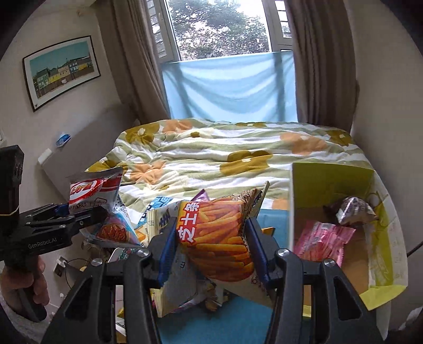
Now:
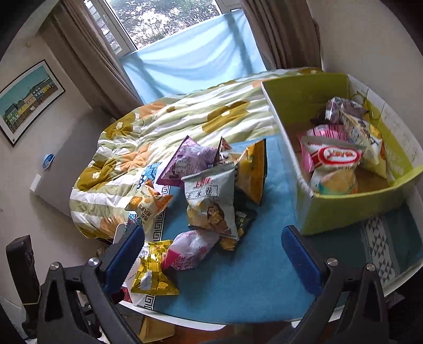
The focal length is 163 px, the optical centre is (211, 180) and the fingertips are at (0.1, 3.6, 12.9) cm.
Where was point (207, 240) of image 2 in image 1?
[195, 299]
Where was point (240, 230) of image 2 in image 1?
[225, 297]
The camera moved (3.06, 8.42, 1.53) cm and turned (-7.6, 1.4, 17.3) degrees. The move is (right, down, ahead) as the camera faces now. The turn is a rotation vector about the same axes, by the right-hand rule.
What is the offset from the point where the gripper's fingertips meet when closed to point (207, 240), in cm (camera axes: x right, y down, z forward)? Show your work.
Same point in image 1: (195, 299)
Lens distortion: too large to triangulate
Depth: about 24.7 cm
Right of the camera: about -0.5 cm
Down from the camera: about 9.6 cm
From the fingertips = (right, down, depth) - fingertips = (-0.5, 9.6, 24.7) - (0.1, 3.6, 12.9) = (-0.6, 6.0, 11.8) cm
Would the fingertips close on that exact spot? no
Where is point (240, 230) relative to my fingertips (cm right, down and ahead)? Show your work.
Same point in image 1: (225, 297)
Lens distortion: too large to triangulate
Depth: about 25.4 cm
Right of the camera: about 4.8 cm
Down from the camera: about 8.2 cm
From the fingertips = (right, down, depth) - fingertips = (4.8, 8.2, 25.4) - (0.1, 3.6, 12.9) = (4.7, 4.6, 12.5) cm
Would the fingertips close on that exact spot? no
